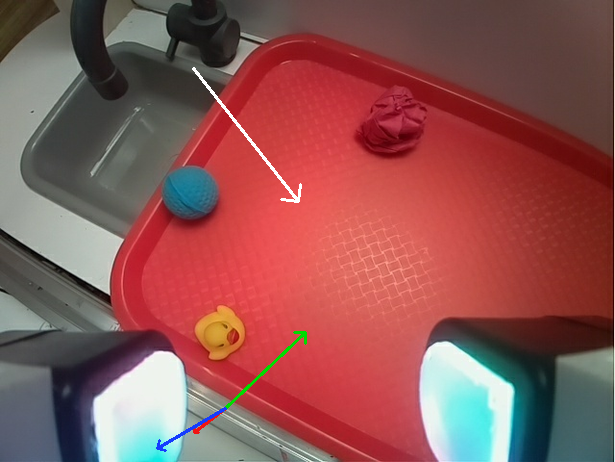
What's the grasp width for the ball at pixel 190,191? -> About 4.1 centimeters, judging by the image.
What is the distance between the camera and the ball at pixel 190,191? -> Depth: 23.1 centimeters.
